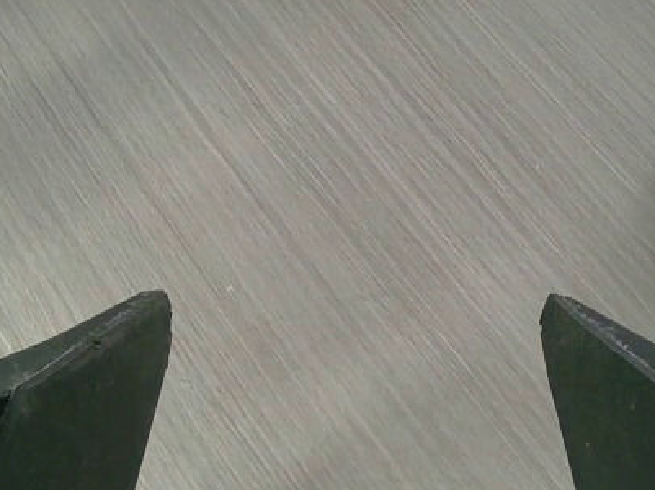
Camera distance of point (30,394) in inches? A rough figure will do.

Close to 4 in.

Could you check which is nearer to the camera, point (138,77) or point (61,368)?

Point (61,368), it seems.

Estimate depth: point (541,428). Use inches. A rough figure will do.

Estimated at 17 in.

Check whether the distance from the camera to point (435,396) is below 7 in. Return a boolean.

false

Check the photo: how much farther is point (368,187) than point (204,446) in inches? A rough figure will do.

That's about 3 in.

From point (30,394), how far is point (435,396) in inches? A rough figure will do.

roughly 15 in

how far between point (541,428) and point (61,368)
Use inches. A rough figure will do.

Close to 16 in.

